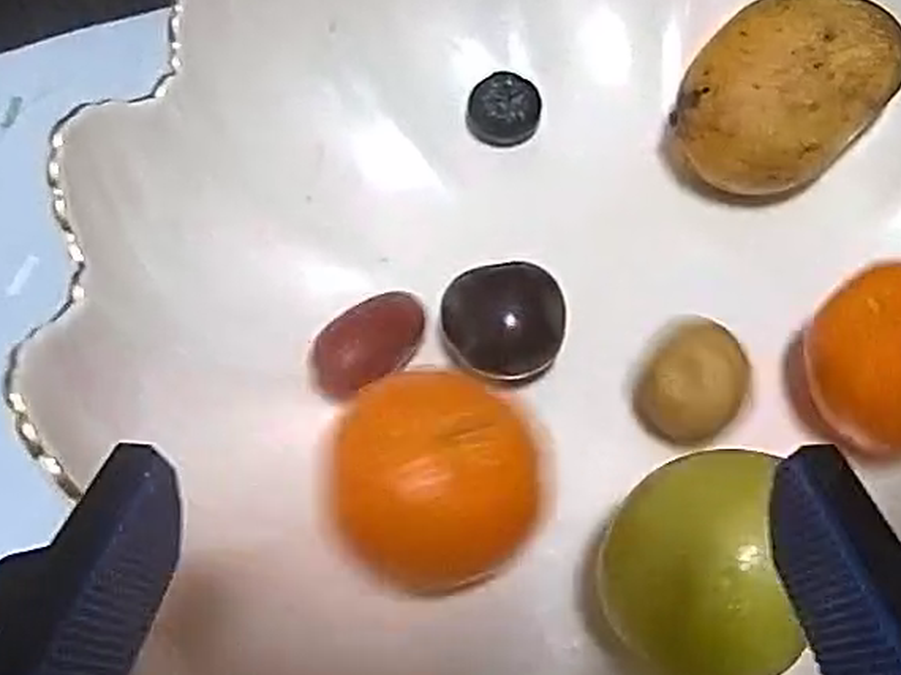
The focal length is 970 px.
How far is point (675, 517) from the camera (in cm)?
16.7
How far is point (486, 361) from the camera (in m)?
0.219
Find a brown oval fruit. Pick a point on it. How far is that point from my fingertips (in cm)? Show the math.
Where the fingertips would meet: pixel (473, 453), depth ≈ 13.1 cm
Brown oval fruit: pixel (375, 339), depth ≈ 22.4 cm
Forward = object depth − fingertip depth = 22.4 − 13.1 = 9.3 cm
Right of the fingertips ≈ -2.3 cm
Down from the fingertips ≈ -0.3 cm
Distance = √(forward² + right² + down²) = √(9.3² + (-2.3)² + (-0.3)²) = 9.6 cm
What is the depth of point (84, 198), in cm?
19.6
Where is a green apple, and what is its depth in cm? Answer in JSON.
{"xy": [691, 595], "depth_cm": 15.9}
